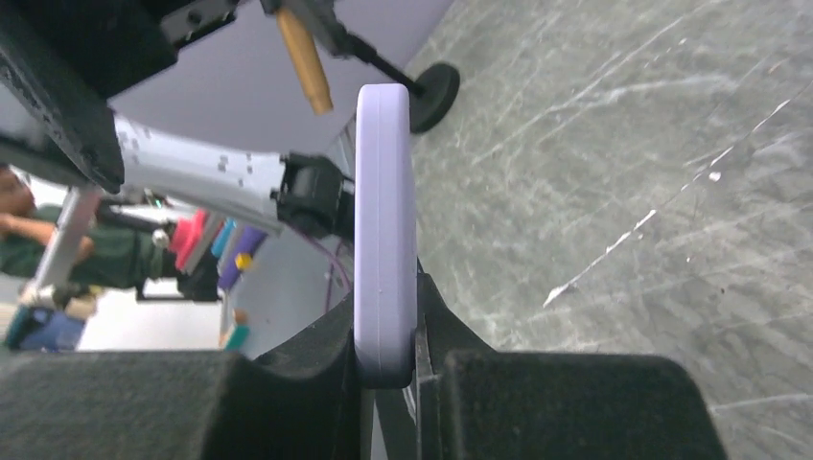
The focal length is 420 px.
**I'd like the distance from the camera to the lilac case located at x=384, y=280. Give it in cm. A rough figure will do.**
9 cm.

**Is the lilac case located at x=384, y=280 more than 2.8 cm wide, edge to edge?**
Nope.

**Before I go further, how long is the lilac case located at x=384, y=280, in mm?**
67 mm.

